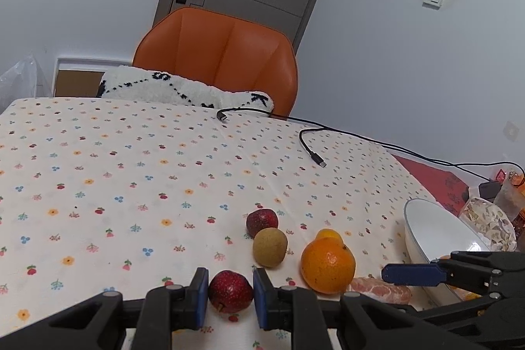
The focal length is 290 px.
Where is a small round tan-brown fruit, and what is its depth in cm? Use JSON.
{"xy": [270, 240], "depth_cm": 20.1}
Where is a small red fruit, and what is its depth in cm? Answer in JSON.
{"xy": [230, 293], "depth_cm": 14.3}
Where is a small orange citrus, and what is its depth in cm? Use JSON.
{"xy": [327, 263], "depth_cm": 19.1}
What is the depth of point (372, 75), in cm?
111.4
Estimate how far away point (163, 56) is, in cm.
73.0
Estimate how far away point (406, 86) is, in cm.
95.7
